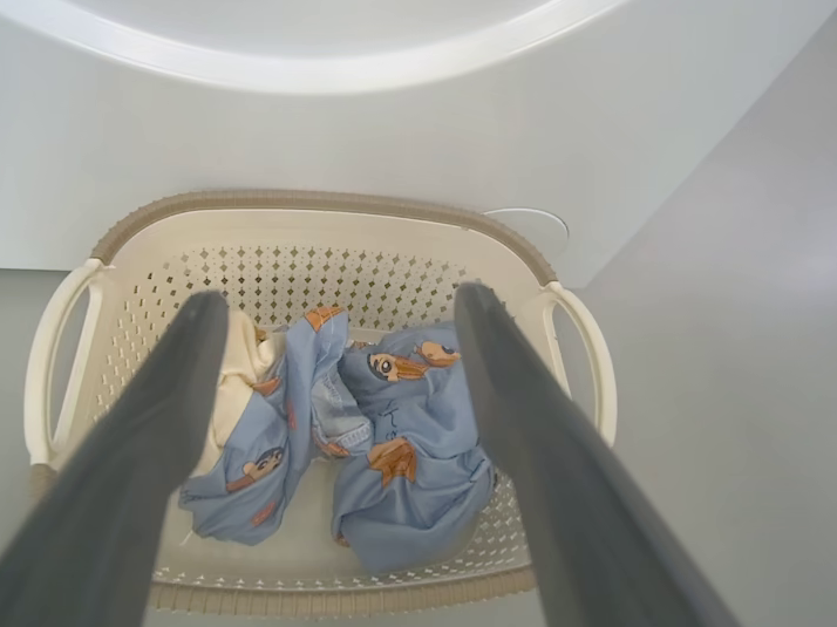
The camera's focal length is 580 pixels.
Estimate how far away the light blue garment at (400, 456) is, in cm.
36.0
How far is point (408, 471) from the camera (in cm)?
36.2
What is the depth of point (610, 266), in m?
0.583
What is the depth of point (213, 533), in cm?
34.7
